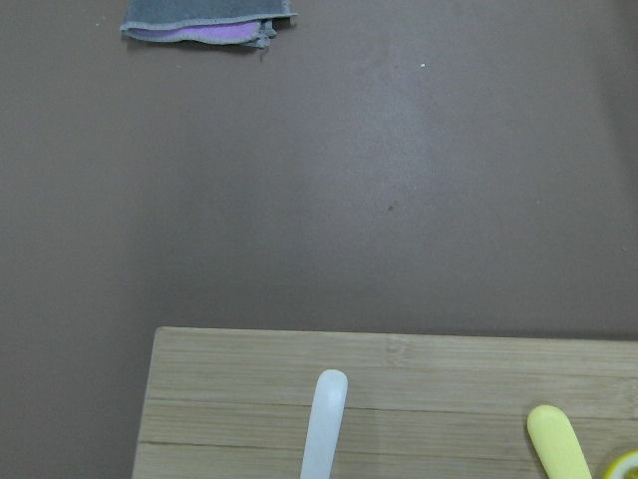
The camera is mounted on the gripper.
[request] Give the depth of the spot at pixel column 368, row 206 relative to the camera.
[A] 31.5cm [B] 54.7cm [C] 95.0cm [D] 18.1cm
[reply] [A]
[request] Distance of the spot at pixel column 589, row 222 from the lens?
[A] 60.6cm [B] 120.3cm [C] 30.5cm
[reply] [C]
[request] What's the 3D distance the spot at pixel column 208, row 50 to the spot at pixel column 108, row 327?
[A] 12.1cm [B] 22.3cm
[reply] [B]
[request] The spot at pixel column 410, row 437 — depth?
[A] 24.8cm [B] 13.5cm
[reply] [A]
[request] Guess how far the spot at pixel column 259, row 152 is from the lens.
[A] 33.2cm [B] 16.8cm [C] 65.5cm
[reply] [A]
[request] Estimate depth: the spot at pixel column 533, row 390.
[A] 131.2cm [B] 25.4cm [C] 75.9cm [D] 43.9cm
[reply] [B]
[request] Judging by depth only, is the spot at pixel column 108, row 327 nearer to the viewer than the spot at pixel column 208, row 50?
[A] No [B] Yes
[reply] [B]
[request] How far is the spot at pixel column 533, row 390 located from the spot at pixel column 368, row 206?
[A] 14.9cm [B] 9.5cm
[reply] [A]
